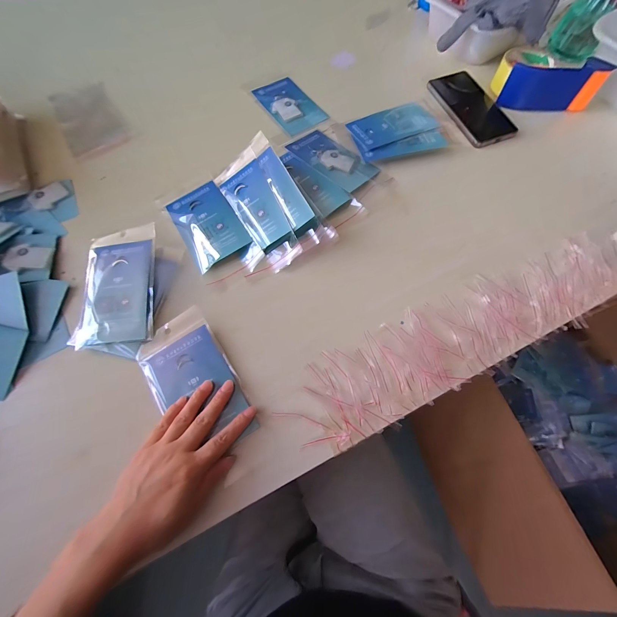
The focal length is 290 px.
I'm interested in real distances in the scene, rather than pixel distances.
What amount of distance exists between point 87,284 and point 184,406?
23.2 centimetres

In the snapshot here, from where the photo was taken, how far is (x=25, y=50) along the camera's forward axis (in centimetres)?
69.4

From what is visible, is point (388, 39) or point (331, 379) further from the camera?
point (388, 39)

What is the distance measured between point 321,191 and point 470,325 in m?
0.272

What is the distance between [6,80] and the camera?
65.7cm

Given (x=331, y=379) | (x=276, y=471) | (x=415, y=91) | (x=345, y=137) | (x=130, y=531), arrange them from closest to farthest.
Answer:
(x=130, y=531), (x=276, y=471), (x=331, y=379), (x=345, y=137), (x=415, y=91)

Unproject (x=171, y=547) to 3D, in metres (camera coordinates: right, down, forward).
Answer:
(-0.125, 0.217, 0.264)

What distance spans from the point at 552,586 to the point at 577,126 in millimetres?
889

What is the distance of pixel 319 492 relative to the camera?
41.3 centimetres

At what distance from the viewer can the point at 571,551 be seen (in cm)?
59.2

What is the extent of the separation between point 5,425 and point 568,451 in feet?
3.738

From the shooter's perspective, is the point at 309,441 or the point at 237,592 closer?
the point at 309,441

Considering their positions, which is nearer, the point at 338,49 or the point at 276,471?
the point at 276,471

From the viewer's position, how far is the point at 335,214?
415mm

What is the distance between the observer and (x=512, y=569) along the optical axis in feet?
2.109

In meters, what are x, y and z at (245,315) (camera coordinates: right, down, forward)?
(-0.078, 0.008, 0.360)

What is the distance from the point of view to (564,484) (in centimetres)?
74.3

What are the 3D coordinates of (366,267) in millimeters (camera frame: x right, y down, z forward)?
(77, -54, 384)

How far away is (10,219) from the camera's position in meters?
0.432

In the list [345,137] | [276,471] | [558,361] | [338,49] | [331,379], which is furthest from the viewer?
[558,361]

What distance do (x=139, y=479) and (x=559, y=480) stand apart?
0.982 metres

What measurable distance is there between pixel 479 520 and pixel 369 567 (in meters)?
0.461

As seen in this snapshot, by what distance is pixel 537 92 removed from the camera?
19.04 inches
